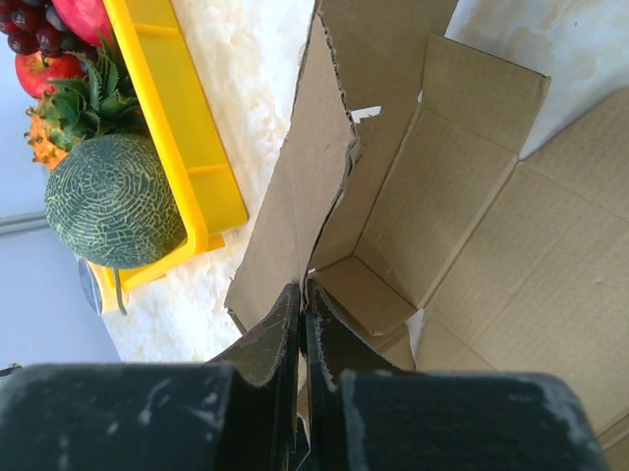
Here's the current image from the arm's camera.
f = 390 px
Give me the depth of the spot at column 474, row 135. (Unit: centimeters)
Approximately 18.4 centimeters.
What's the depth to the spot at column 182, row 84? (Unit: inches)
Approximately 12.5 inches.
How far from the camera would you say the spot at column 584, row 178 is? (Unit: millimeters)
Approximately 160 millimeters.
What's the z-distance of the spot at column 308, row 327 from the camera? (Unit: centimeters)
Approximately 10.1 centimeters.
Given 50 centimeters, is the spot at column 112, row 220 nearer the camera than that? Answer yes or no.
Yes.
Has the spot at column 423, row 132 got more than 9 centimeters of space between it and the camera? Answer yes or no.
Yes.
